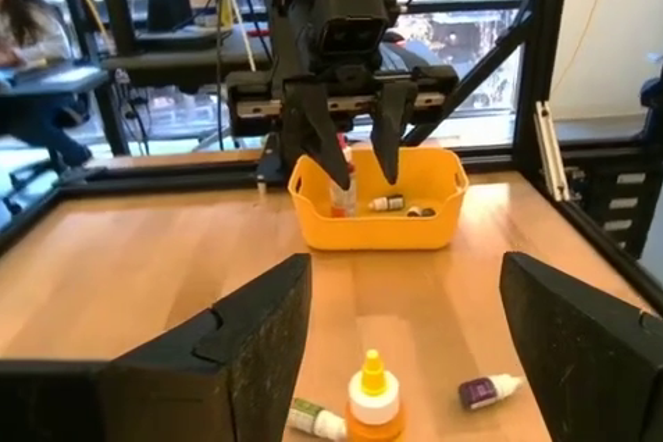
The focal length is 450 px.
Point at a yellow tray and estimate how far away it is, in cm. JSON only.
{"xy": [431, 184], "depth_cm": 60.9}
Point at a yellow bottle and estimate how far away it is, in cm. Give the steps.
Pixel: (375, 419)
Edges: (349, 396), (399, 396)
Size in the image = 399 - 349 = 50 px
Real size ~ 2.7 cm
Depth = focal length * real size / size in the image = 450 * 2.7 / 50 = 24.3 cm
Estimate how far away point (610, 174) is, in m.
0.720
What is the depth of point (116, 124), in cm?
208.2
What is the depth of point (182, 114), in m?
3.168
